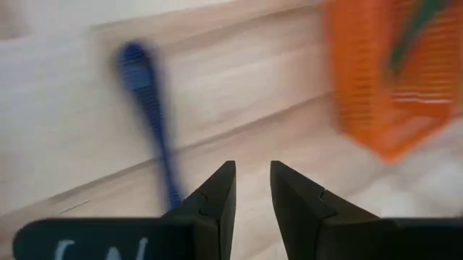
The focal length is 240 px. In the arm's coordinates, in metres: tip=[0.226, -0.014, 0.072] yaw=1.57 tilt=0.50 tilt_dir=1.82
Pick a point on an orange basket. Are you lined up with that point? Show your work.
Orange basket: at (398, 108)
Going straight down, the gripper lands at: (196, 134)
Gap right in the picture ~ 0.226 m
Gap up in the picture ~ 0.008 m
Picture right, in the arm's axes = (cos(yaw), sin(yaw)) = (cos(1.57), sin(1.57)) = (0.001, 1.000)
Picture up, in the arm's axes = (-sin(yaw), cos(yaw)) = (-1.000, 0.001)
Move = gap right * picture right + gap up * picture up = 0.226 * (0.001, 1.000) + 0.008 * (-1.000, 0.001) = (-0.008, 0.226) m
Goal = tip + move = (0.226, -0.014) + (-0.008, 0.226) = (0.218, 0.212) m
Distance to move = sqrt((-0.008)**2 + 0.226**2) = 0.226 m
Lined up (within 0.02 m)? 0.226 >= 0.02, so no
